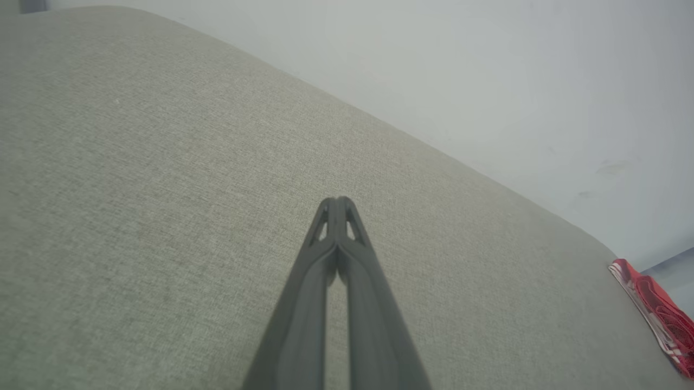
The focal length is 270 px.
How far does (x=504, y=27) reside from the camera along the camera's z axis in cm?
51.2

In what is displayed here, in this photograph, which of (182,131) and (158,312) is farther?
(182,131)

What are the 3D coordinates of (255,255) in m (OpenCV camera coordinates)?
(-0.064, 0.048, 0.183)

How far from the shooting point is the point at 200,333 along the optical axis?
0.474ft

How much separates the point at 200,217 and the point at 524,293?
32.3cm

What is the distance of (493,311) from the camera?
0.245 meters

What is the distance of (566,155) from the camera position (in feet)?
2.192

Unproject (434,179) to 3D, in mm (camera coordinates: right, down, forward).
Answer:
(120, -10, 367)

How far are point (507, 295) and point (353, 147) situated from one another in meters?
0.233

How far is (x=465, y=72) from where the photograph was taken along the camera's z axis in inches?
22.55

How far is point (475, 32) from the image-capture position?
1.718ft

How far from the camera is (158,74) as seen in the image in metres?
0.269

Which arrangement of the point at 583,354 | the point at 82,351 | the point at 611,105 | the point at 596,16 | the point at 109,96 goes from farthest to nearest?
the point at 611,105, the point at 596,16, the point at 583,354, the point at 109,96, the point at 82,351

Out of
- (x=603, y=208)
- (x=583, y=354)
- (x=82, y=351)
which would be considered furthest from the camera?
(x=603, y=208)

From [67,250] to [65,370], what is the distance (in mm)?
62

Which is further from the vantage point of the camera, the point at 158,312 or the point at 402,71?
the point at 402,71

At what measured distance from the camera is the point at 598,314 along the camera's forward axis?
1.053 ft

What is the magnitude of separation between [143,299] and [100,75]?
22.5 cm

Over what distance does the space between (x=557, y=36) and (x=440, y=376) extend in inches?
25.52

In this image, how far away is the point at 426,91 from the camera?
60.7 centimetres

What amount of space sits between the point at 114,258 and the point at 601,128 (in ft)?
2.941

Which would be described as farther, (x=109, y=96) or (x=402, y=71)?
(x=402, y=71)

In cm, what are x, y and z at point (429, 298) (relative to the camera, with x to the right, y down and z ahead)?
(6.9, 9.6, 22.3)
